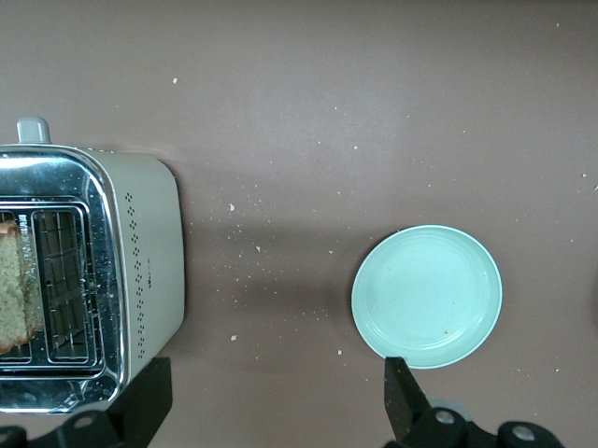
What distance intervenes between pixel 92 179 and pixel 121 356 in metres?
0.160

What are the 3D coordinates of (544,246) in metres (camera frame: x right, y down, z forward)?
(0.329, 0.025, 0.487)

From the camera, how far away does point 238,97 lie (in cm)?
46.3

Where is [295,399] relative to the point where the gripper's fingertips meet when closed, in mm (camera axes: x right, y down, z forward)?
(1, 187, 361)

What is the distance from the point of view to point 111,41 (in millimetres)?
454

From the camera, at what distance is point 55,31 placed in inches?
17.84

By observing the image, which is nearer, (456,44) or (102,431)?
(102,431)

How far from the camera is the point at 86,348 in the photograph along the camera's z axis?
32.5 centimetres

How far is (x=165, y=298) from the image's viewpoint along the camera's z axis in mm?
420

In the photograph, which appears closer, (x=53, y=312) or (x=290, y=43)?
(x=53, y=312)

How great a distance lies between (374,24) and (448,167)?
0.203 m

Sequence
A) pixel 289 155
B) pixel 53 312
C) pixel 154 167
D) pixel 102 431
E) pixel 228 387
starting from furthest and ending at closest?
pixel 228 387 → pixel 289 155 → pixel 154 167 → pixel 53 312 → pixel 102 431

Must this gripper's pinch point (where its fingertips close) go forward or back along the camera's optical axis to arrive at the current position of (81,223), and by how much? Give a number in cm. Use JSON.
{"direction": "forward", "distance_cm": 14.1}

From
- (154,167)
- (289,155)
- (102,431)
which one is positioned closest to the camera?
(102,431)

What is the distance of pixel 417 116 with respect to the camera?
46.4cm

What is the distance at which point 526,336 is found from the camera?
1.663ft

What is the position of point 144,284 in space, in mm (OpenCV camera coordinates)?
(-158, 56, 361)

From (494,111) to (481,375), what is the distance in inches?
14.45

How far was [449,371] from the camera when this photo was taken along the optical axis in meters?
0.516

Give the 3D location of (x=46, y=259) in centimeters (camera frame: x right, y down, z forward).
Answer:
(-23.0, 2.9, 32.3)

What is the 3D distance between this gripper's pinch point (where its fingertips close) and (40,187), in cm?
26.6

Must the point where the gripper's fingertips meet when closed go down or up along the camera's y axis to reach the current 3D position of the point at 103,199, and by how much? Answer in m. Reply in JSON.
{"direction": "up", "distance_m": 0.087}

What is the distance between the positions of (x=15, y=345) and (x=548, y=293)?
0.617m

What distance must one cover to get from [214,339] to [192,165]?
0.244 metres

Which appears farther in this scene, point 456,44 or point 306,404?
point 306,404

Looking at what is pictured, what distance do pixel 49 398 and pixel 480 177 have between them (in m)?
0.538

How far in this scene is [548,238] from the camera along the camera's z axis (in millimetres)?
485
